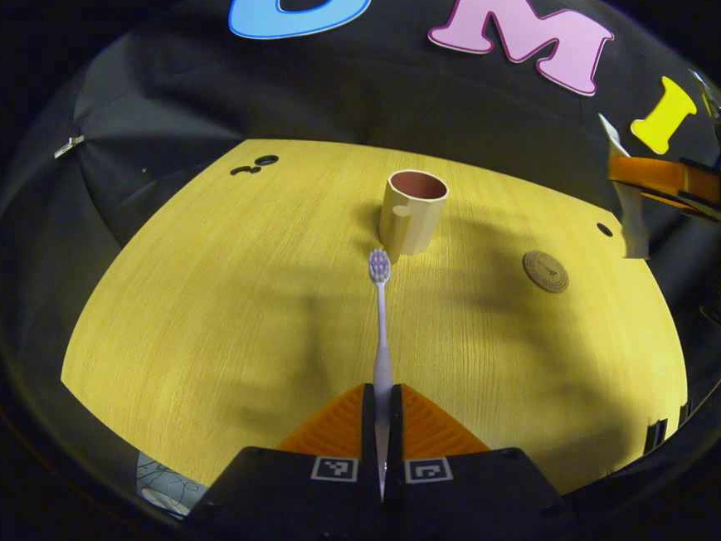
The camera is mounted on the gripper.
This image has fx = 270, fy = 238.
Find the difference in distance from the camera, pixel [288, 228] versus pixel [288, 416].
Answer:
16.5 centimetres
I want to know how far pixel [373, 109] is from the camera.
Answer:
45.0 centimetres
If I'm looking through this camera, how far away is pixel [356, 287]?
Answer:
30.7 centimetres
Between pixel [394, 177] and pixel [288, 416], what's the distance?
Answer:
32.8 centimetres
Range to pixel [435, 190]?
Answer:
32.5 centimetres
